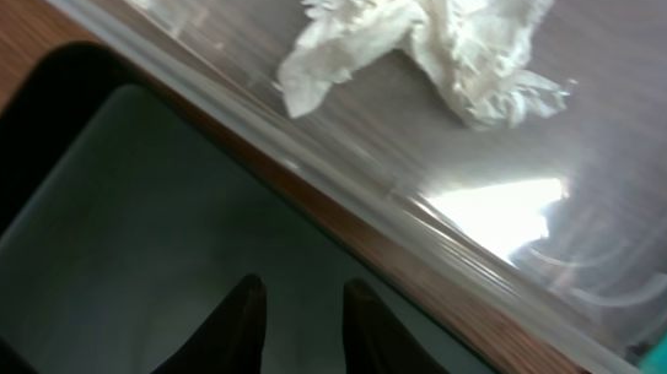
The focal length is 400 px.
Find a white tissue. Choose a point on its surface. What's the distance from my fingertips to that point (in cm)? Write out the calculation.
Where the fingertips would meet: at (301, 295), depth ≈ 9.5 cm
White tissue: at (440, 0), depth ≈ 14.6 cm
Ahead = object depth - fingertip depth = 14.6 - 9.5 = 5.1 cm
Right of the fingertips ≈ 5.1 cm
Down from the fingertips ≈ -9.1 cm
Distance = sqrt(ahead^2 + right^2 + down^2) = sqrt(5.1^2 + 5.1^2 + (-9.1)^2) = 11.6 cm
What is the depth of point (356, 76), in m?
0.192
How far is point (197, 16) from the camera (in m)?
0.202
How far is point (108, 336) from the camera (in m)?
0.202
